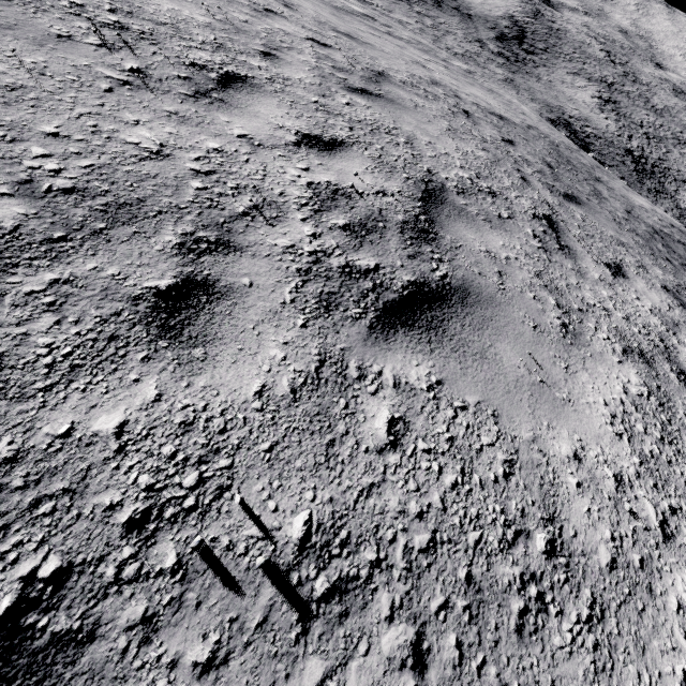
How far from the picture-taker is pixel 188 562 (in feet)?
3.34

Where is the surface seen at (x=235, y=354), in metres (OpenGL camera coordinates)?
(-0.47, -0.05, -1.48)

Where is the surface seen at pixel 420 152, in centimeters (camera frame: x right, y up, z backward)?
(92, 224, -404)

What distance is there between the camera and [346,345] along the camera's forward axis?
176 cm

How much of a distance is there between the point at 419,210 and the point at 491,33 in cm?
7159

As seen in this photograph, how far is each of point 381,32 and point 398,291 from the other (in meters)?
16.8

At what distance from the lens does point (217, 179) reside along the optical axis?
2.20 metres

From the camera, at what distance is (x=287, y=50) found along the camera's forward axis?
4.59m

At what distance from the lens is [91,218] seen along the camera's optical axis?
5.36ft

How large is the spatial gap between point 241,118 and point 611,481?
3.62 metres

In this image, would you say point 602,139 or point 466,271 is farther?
point 602,139

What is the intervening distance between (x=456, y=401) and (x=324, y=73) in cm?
486

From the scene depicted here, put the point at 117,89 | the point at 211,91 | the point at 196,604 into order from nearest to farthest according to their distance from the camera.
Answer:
the point at 196,604 < the point at 117,89 < the point at 211,91

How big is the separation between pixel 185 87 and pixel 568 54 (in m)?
89.4

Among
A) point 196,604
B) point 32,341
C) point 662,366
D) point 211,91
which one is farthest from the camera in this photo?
point 662,366

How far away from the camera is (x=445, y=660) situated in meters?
1.12

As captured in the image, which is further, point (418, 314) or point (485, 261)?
point (485, 261)

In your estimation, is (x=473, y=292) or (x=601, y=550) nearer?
(x=601, y=550)

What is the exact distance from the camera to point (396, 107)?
16.2ft

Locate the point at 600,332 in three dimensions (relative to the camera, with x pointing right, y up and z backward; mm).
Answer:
(2315, 91, -3080)

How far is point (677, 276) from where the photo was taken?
6387mm

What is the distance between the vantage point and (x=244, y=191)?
2232 millimetres

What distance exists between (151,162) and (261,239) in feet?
2.69
